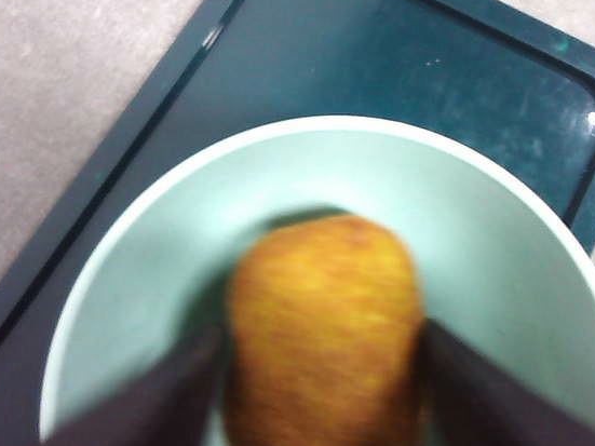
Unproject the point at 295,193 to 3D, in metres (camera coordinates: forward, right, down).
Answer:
(0.140, -0.001, -0.008)

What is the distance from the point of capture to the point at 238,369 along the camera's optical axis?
0.369 ft

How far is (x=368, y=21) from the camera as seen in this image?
0.617ft

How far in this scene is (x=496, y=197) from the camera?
115 millimetres

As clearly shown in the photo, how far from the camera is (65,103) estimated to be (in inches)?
7.33

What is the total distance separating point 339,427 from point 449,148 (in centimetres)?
6.7

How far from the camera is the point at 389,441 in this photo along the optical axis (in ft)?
0.35

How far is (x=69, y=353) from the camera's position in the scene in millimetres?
108

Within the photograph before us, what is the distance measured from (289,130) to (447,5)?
4.38 inches

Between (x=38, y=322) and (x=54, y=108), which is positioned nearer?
(x=38, y=322)

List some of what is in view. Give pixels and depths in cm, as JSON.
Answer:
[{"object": "golden-brown fruit", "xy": [326, 282], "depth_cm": 10.8}, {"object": "mint-green bowl", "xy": [510, 270], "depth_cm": 12.3}]

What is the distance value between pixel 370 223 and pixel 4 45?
16.3 cm

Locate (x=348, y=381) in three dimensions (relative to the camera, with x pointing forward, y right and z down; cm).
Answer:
(10.1, 1.0, 3.3)

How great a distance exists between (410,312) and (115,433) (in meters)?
0.07

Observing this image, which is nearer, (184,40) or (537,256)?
(537,256)

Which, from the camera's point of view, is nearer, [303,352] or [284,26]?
[303,352]

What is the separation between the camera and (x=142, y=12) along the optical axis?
19.5 centimetres

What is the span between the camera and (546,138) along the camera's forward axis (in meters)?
0.17
